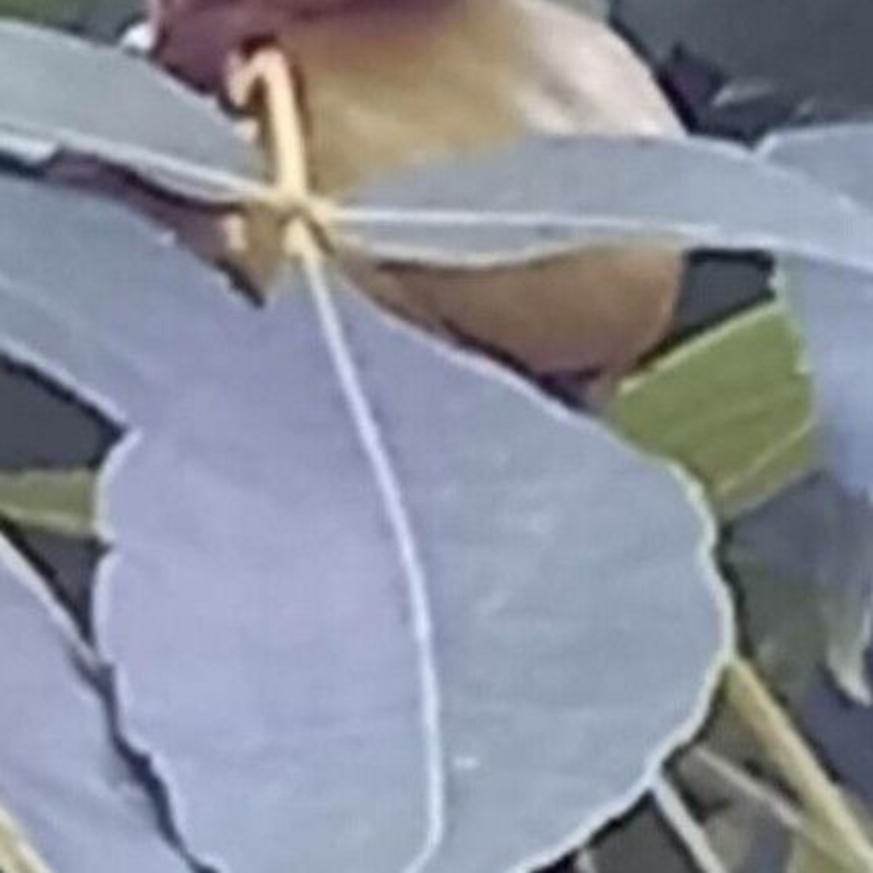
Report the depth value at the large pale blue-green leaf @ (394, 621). 38.7 centimetres
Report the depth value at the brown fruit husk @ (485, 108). 44.1 centimetres
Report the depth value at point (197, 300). 41.1 centimetres
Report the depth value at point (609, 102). 44.6 centimetres
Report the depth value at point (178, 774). 37.6 centimetres
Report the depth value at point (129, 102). 42.5 centimetres
